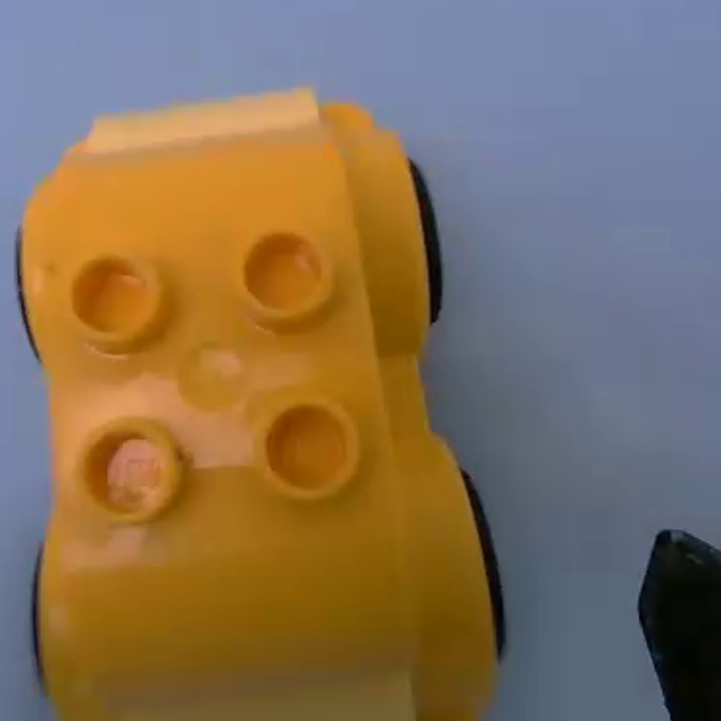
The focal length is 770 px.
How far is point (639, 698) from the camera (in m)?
0.117
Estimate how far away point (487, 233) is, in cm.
13.7
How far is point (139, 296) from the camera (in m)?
0.080
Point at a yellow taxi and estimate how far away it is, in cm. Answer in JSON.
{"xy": [215, 573], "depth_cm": 7.6}
